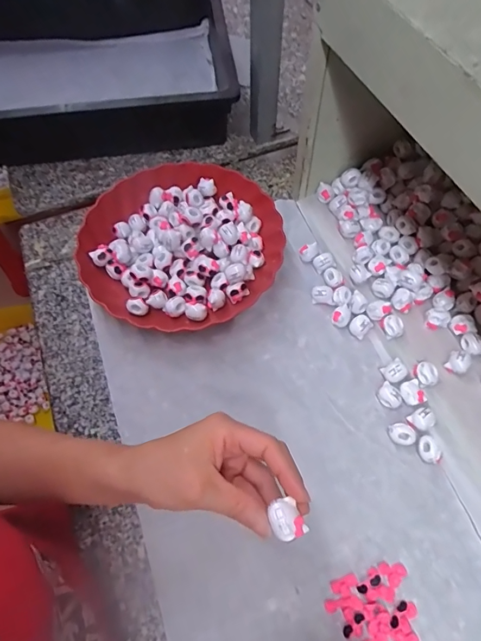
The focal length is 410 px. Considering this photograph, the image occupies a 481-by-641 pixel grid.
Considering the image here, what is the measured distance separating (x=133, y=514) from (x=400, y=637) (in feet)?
0.855

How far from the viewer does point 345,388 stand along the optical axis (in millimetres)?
459

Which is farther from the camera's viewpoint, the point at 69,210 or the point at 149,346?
the point at 69,210

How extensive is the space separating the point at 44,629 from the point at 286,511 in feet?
0.524

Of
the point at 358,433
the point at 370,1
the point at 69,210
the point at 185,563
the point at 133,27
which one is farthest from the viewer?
the point at 133,27

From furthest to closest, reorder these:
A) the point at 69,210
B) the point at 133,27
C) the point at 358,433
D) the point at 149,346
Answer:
the point at 133,27 → the point at 69,210 → the point at 149,346 → the point at 358,433

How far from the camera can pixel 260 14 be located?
48.5 cm

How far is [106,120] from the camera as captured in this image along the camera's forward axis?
53.6 centimetres

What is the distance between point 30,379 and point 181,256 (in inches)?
32.40

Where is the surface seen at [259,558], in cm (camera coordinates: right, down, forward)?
(1.7, 22.2, 38.7)

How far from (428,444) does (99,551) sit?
1.099 ft

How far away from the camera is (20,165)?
1.955ft

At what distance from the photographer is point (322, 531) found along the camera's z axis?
39.6cm

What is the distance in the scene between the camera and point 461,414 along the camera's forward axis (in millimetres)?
427

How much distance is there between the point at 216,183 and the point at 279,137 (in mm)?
158

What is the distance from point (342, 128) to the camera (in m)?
0.479

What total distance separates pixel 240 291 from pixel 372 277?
15.7 centimetres

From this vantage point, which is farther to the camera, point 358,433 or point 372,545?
point 358,433

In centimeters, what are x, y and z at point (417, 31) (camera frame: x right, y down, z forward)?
(11.7, -19.1, 27.3)

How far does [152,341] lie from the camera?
19.12 inches

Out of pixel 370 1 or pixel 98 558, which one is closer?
pixel 370 1

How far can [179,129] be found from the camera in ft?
1.905

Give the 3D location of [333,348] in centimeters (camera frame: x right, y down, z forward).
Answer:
(10.7, 3.2, 47.9)
